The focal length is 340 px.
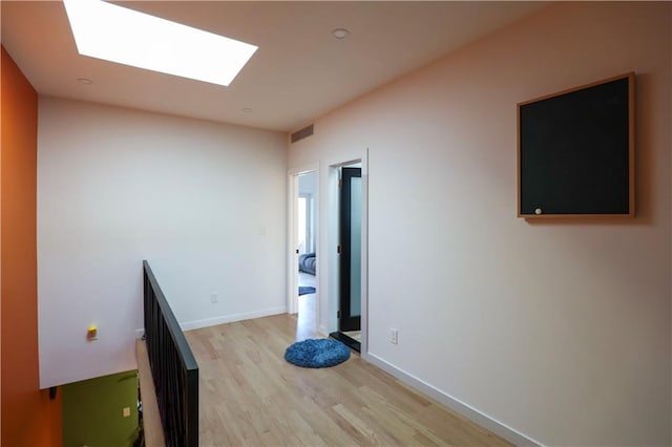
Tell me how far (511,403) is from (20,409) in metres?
3.64

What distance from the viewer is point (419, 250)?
272 cm

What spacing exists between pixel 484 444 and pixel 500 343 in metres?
0.61

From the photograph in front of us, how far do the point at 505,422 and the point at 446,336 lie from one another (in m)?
0.62

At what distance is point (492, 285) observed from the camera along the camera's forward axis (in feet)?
7.21

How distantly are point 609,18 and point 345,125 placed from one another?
2.27 metres

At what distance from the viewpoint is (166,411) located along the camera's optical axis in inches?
82.7

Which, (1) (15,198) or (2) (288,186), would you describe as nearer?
(1) (15,198)

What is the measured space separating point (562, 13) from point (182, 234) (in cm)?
399

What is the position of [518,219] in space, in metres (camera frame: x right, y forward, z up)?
(1.11, 2.05, 0.02)

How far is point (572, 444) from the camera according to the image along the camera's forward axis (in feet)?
5.94

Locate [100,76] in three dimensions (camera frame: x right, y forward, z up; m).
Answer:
(-1.97, 2.82, 1.23)

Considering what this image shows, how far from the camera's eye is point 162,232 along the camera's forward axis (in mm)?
3914

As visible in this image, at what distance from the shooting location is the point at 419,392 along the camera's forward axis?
2684 mm

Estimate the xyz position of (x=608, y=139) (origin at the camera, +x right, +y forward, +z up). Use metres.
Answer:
(1.31, 1.62, 0.41)

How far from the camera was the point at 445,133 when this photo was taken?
2.50m

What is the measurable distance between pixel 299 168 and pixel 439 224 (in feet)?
7.85

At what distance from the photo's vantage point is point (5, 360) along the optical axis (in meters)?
2.36

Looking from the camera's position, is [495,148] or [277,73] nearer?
[495,148]

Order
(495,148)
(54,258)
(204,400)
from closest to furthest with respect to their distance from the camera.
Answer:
(495,148) → (204,400) → (54,258)

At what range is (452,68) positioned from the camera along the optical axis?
2.45m

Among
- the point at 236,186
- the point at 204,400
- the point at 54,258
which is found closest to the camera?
the point at 204,400

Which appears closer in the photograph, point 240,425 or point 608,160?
point 608,160
